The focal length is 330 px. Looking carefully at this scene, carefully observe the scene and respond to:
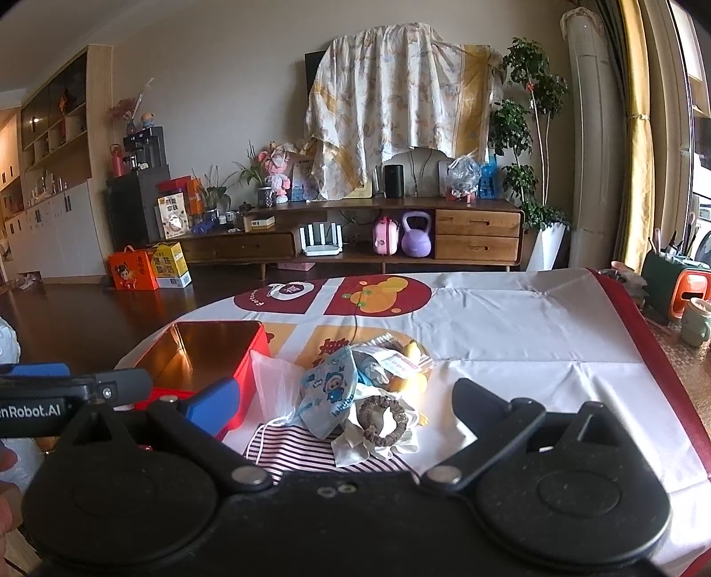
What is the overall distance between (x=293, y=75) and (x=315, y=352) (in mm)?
2067

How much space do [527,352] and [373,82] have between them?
1.872 m

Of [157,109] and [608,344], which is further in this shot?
[157,109]

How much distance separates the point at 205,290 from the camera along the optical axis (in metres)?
2.119

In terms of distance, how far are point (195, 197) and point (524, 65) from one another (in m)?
2.415

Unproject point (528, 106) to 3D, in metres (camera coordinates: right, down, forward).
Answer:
(1.052, -1.150, 1.470)

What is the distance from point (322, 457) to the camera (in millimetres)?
349

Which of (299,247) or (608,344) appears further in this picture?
(299,247)

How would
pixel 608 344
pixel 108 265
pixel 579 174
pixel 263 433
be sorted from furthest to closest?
pixel 108 265
pixel 579 174
pixel 608 344
pixel 263 433

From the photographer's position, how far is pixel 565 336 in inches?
20.30

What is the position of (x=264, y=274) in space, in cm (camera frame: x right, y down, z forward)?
(-56.5, -19.0, 218.5)

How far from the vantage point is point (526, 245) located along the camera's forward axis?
172.7 cm

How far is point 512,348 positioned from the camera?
0.508 metres

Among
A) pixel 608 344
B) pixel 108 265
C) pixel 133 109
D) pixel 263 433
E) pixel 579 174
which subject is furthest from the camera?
pixel 108 265

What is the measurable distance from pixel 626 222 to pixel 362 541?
2.021 meters

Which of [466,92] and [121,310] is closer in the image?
[466,92]

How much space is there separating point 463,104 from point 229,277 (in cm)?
195.0

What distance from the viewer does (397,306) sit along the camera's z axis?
26.64 inches

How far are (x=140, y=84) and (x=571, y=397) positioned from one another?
3306 mm

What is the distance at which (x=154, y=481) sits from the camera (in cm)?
4.8

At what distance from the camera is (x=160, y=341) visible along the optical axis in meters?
0.495

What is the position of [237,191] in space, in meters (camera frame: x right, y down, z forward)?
(-0.825, -0.829, 2.266)

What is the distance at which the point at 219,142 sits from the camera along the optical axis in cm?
211.6
